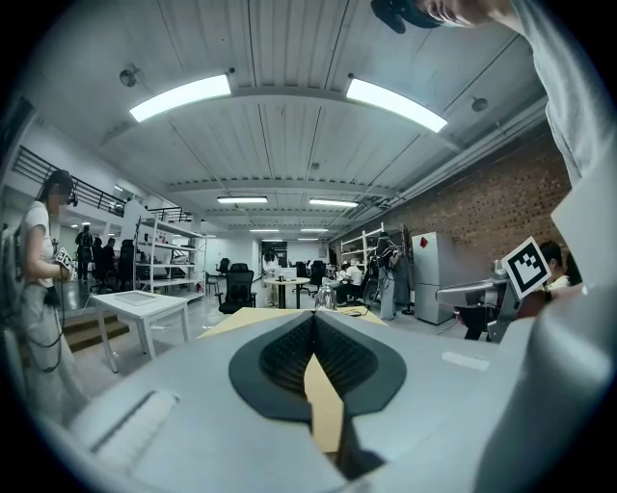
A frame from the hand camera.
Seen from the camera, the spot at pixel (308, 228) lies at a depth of 5.26 m.
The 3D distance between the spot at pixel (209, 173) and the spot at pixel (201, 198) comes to 1.40 m.
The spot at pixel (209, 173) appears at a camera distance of 2.46 m.
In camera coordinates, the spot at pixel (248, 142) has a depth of 1.83 m.
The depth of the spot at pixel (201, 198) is 3.45 m.
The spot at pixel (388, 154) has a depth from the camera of 2.09 m.
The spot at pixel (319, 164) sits 2.46 m from the camera.
